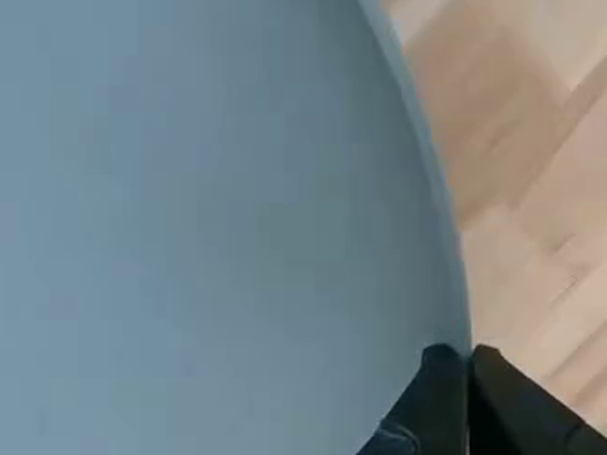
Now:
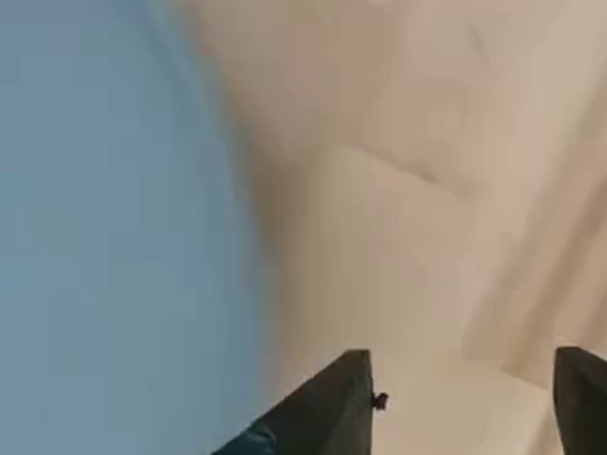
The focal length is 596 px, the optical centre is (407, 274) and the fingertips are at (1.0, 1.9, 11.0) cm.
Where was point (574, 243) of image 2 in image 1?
out of view
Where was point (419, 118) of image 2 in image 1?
[559, 202]
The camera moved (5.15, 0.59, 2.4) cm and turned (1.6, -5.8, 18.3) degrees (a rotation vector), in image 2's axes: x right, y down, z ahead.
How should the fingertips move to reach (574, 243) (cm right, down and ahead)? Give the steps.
Match in image 1: out of view, so can't triangulate
Depth ≈ 15.8 cm
Right of the camera = (x − centre x) × depth ÷ focal length = (574 − 407) × 15.8 ÷ 596 = 4.4 cm
Down from the camera = (y − centre y) × depth ÷ focal length = (243 − 274) × 15.8 ÷ 596 = -0.8 cm
Offset = (right, down, depth) − fingertips = (4.4, -0.8, 15.8) − (1.0, 1.9, 11.0) = (3.4, -2.7, 4.8) cm
Would closing now pinch that exact spot? no
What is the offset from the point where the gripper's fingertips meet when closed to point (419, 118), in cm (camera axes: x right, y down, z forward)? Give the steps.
Match in image 1: (559, 202)
Lens distortion: small
With the camera's turn undone = (559, 202) rotated by (-1.6, 5.8, -18.3) degrees = (594, 162)
Parallax in x = 594 − 419 = 175 px
Pixels from centre = 594 − 407 = 187 px
Depth = (focal length × move right − pixels from centre × move ahead) ÷ parallax = (596 × 5.15 − 187 × 2.4) ÷ 175 = (3069.4 − 448.8) ÷ 175 = 2620.6 ÷ 175 = 15.0 cm
Right of the camera = (x − centre x) × depth ÷ focal length = (419 − 407) × 15.0 ÷ 596 = 0.3 cm
Down from the camera = (y − centre y) × depth ÷ focal length = (118 − 274) × 15.0 ÷ 596 = -3.9 cm
Offset = (right, down, depth) − fingertips = (0.3, -3.9, 15.0) − (1.0, 1.9, 11.0) = (-0.7, -5.8, 4.0) cm
Would closing now pinch that exact spot? no
